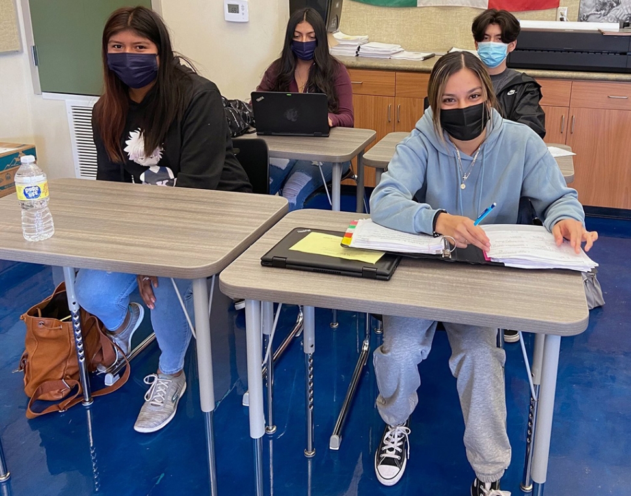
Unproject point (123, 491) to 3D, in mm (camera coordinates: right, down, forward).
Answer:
(-520, 658, 1743)

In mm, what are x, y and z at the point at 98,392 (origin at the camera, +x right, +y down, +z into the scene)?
(-733, 488, 2178)

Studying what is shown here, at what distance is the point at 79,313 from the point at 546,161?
57.8 inches

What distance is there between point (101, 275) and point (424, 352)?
995mm

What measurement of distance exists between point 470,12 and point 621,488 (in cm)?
328

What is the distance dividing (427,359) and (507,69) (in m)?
1.35

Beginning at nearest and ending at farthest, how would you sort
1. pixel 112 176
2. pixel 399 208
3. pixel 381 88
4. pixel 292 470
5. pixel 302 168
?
pixel 399 208 → pixel 292 470 → pixel 112 176 → pixel 302 168 → pixel 381 88

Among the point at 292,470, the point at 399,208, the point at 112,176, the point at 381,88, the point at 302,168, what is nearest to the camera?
the point at 399,208

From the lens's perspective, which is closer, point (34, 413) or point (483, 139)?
point (483, 139)

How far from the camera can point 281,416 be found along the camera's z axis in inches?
80.6

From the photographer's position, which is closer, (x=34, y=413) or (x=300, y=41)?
(x=34, y=413)

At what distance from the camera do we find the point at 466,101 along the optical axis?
5.21 feet

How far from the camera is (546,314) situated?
1176 millimetres

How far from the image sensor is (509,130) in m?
1.64

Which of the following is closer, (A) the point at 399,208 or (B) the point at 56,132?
(A) the point at 399,208

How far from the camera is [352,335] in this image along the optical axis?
8.38 feet

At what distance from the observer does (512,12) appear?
13.4ft

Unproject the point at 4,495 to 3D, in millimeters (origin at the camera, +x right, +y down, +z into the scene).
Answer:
(-838, 666, 1735)

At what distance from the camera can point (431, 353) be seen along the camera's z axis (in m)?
2.43

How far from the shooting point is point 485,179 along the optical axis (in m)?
1.66

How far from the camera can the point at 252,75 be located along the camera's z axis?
4242 mm

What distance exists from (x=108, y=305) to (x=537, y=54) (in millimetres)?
2799

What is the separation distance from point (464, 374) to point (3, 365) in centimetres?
170
